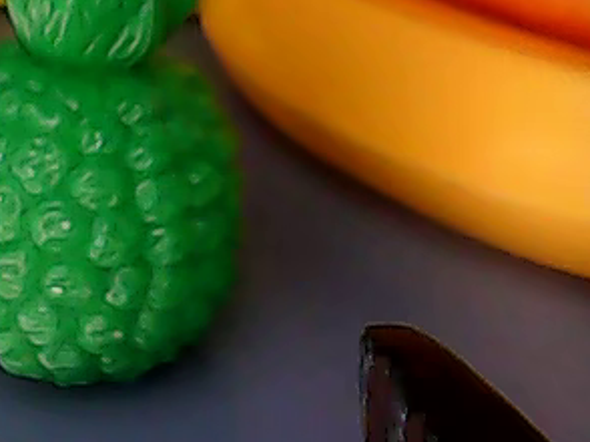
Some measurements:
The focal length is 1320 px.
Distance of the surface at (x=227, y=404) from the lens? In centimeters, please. about 17.9 cm
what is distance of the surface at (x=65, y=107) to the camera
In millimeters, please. about 155 mm
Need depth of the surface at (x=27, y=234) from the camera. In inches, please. about 6.2 in
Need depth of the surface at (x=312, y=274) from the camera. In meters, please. about 0.204 m
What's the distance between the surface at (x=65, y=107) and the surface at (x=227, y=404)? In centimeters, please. about 4.9 cm
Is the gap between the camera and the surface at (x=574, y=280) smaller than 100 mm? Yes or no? no
